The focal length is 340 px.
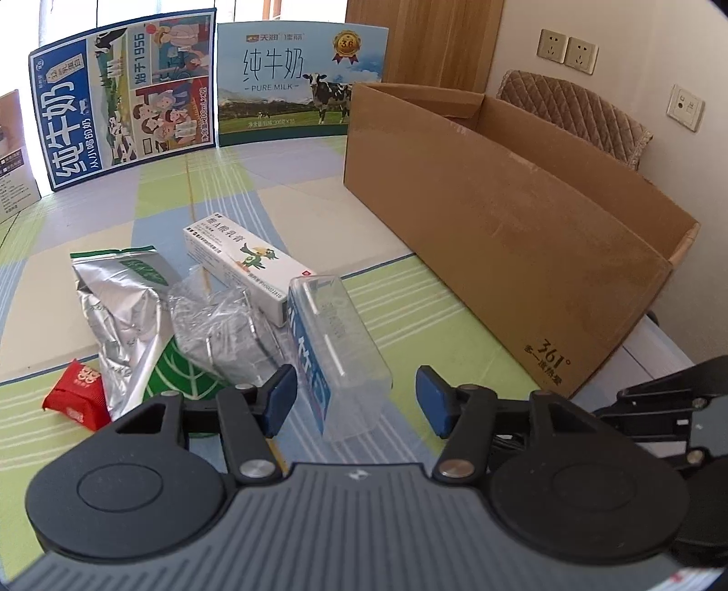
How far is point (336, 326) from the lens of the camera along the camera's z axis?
0.16 meters

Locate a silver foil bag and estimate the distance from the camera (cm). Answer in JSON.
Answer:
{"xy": [118, 309], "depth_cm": 17.3}

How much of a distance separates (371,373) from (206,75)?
470 mm

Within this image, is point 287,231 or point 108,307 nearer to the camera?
point 108,307

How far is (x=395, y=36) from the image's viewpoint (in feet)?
1.93

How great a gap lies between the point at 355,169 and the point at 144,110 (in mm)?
321

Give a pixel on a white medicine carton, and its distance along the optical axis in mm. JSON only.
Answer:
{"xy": [240, 259], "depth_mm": 239}

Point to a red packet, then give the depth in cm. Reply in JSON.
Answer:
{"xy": [75, 395], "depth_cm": 14.2}

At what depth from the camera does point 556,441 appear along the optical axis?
0.06m

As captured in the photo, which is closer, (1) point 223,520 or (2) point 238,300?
(1) point 223,520

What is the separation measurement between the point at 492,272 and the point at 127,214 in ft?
1.23

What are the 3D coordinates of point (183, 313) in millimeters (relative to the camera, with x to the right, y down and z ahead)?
(-91, 13, 160)

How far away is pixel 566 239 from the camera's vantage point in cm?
16.7

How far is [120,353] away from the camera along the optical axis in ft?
0.56

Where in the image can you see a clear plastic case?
(339,345)

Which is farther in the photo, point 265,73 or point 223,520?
point 265,73

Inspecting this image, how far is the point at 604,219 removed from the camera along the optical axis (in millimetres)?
141

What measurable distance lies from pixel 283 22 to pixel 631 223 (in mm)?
522

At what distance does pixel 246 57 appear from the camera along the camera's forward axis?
1.274 ft

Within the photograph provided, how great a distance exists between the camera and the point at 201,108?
1.347 ft

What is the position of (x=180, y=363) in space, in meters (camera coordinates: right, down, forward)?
(-0.091, 0.038, 0.156)
